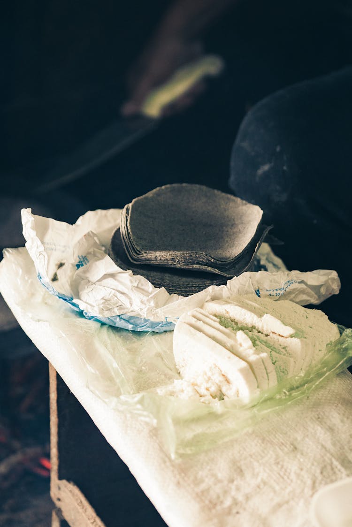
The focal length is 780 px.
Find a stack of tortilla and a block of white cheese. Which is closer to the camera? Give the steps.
Stack of tortilla: at (188, 237), depth ≈ 77.3 cm
Block of white cheese: at (248, 345), depth ≈ 62.0 cm
Comparison: 62.0 < 77.3
Closer: block of white cheese
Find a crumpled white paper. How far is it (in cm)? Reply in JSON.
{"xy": [132, 293], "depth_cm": 70.8}
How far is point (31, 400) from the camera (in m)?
0.989
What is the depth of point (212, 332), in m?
0.638
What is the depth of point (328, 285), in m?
0.768
